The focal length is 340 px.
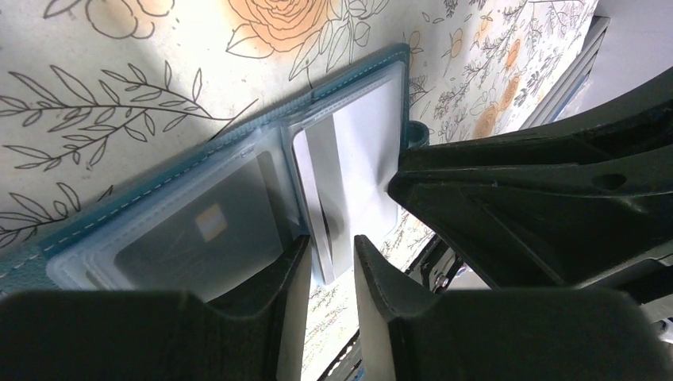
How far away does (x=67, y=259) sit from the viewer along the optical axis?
3.23 inches

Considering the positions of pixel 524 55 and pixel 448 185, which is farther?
pixel 524 55

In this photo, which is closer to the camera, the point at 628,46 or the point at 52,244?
the point at 52,244

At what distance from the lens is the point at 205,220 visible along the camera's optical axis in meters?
0.106

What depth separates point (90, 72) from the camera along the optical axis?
75mm

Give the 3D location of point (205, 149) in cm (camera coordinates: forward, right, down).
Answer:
(10.4, -4.0, -1.4)

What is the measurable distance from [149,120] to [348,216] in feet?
0.305

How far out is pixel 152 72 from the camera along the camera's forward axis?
0.084 m

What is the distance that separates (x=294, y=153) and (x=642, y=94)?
136mm

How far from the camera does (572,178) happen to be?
0.384 ft

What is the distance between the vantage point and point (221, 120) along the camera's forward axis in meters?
0.104

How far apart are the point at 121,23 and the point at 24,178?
1.59 inches

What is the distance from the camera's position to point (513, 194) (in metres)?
0.130

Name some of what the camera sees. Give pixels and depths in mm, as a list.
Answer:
- gold chip [208, 225]: 107 mm
- card holder [159, 190]: 96 mm
- raised sleeve page [350, 159]: 140 mm

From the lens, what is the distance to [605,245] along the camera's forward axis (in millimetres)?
123

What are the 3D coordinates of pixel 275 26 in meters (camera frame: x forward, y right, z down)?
(0.103, -0.019, -0.051)

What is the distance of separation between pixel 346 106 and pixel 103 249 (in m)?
0.087

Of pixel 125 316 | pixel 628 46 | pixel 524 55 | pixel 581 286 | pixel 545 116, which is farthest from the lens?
pixel 628 46
